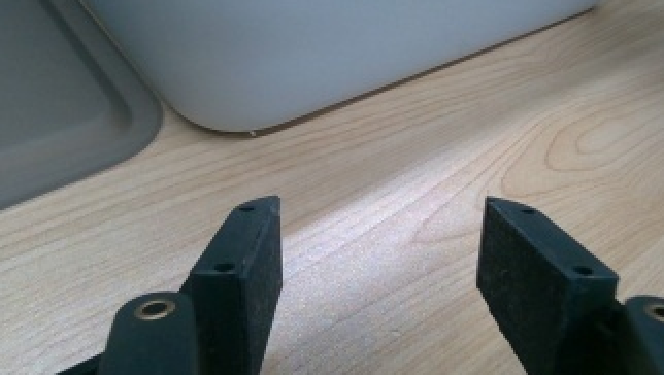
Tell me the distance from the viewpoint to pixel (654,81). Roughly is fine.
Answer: It's about 10 inches away.
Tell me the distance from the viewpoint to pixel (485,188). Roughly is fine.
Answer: It's about 7 inches away.
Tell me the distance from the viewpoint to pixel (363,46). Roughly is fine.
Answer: It's about 7 inches away.
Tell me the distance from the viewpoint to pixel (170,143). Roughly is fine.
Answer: It's about 6 inches away.
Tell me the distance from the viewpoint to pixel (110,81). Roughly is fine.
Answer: It's about 7 inches away.
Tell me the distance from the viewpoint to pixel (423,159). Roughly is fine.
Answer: It's about 7 inches away.
